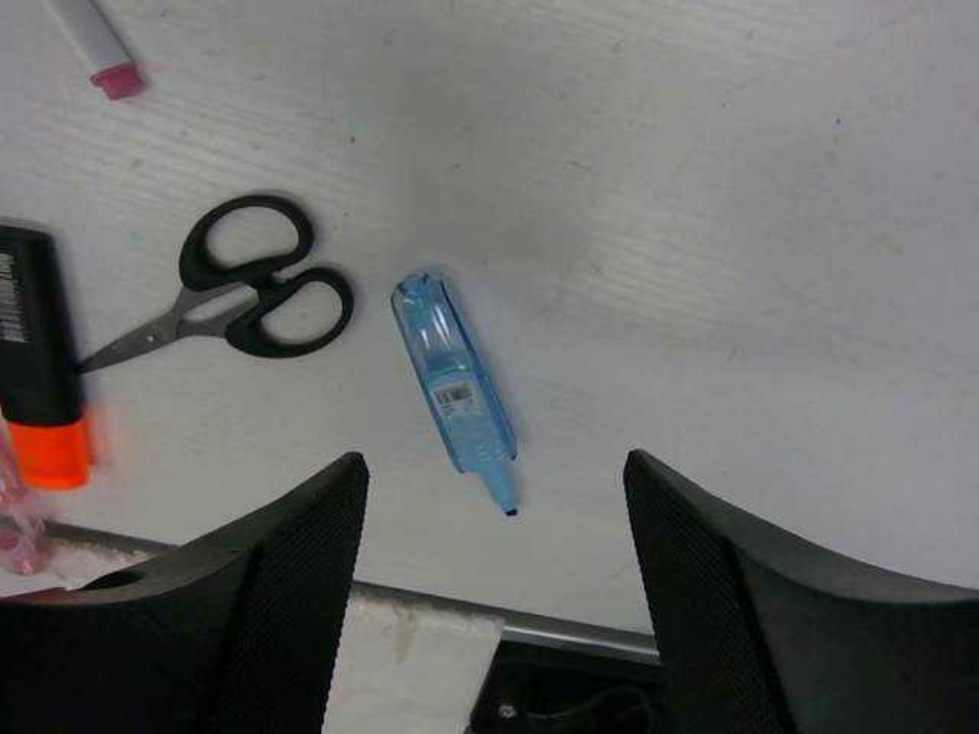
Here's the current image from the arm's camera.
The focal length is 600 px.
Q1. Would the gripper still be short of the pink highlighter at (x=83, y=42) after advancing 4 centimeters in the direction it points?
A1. yes

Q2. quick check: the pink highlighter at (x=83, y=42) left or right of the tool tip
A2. left

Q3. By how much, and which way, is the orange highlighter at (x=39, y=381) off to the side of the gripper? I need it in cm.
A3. 16.9 left

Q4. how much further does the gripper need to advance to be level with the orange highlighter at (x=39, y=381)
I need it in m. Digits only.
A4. 0.056

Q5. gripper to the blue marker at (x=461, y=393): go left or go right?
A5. left

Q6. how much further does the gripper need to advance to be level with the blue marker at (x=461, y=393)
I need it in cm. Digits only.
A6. 5.6

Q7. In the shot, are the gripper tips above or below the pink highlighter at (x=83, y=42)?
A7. below

